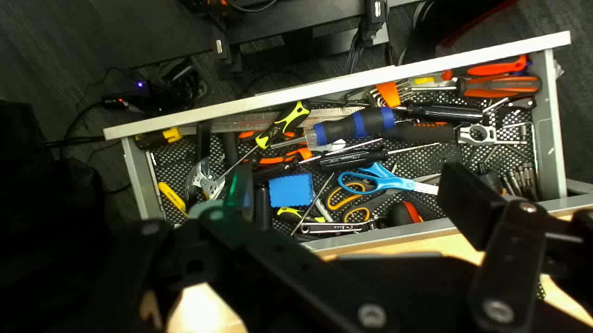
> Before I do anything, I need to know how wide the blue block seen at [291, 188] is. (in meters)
0.072 meters
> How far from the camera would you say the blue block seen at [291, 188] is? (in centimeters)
56.6 centimeters
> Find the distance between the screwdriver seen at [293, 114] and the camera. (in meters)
0.533 meters
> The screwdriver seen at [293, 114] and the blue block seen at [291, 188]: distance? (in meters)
0.121 meters
